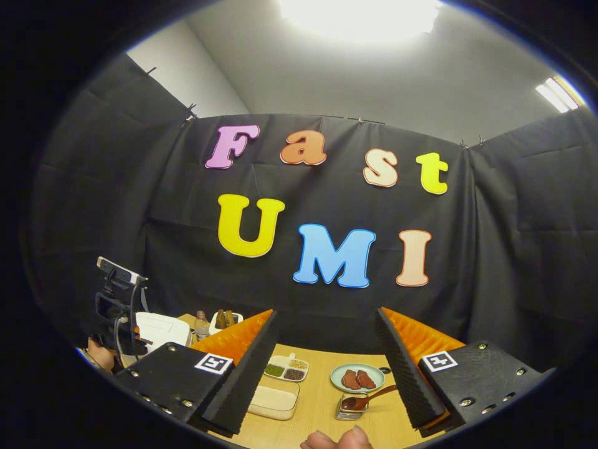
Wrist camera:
the pale green plate seen at <357, 377> z-depth (meters) = 0.48
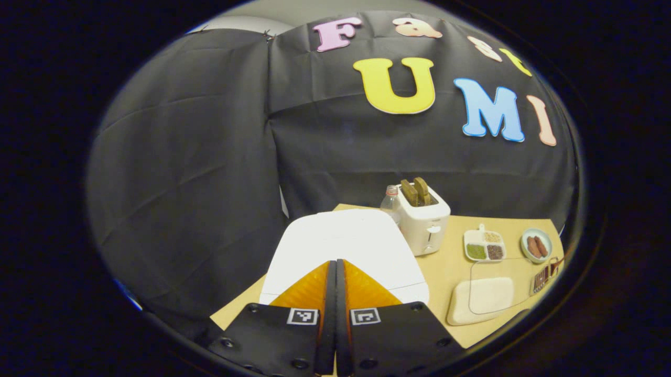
the white toaster seen at <422, 215> z-depth (meters) = 0.39
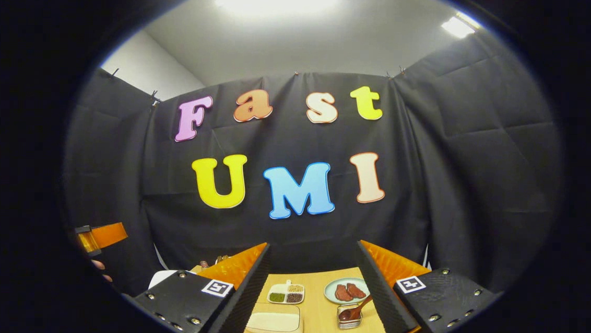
the spot at <173, 212> z-depth (meters) = 0.75
